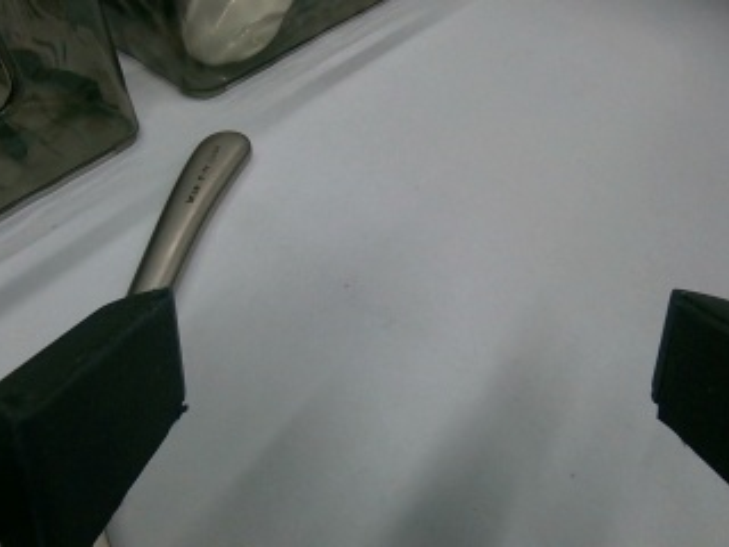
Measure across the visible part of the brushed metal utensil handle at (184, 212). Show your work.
Physical size ≈ 1.3 cm
Opposite edges: (168, 203), (203, 224)
Apparent size = √((203 - 168)² + (224 - 203)²) = 41 px
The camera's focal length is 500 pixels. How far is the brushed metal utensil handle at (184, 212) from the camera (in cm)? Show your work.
Distance from the camera = focal length × physical size / apparent size = 500 × 1.3 / 41 = 15.9 cm
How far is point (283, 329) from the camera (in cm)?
14.4
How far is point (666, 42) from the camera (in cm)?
27.3
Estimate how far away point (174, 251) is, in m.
0.149
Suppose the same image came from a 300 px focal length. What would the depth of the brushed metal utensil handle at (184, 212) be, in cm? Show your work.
Distance from the camera = focal length × physical size / apparent size = 300 × 1.3 / 41 = 9.5 cm
